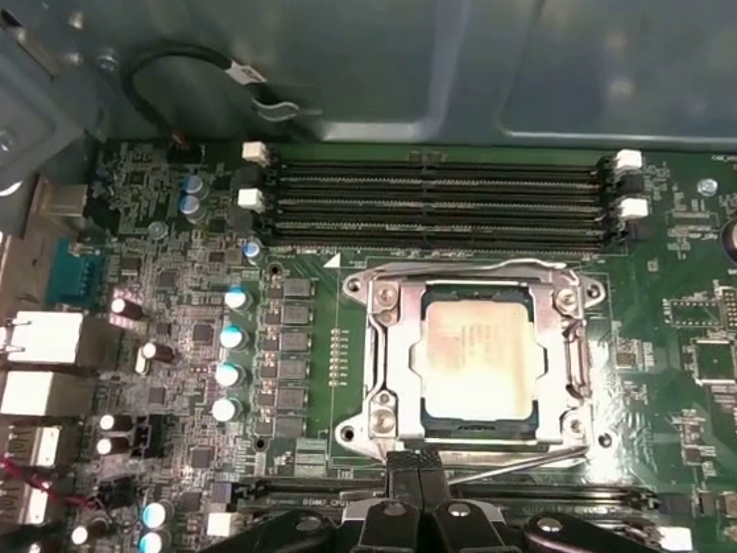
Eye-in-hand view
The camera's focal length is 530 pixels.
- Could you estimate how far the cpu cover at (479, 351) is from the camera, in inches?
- 7.5 inches from the camera.
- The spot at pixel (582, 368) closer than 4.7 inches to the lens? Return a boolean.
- False
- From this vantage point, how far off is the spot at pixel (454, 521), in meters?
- 0.107 meters.
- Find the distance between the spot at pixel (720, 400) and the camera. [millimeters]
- About 191 millimeters.
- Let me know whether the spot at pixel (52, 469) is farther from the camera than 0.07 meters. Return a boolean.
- True
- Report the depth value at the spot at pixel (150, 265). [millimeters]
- Around 212 millimeters.
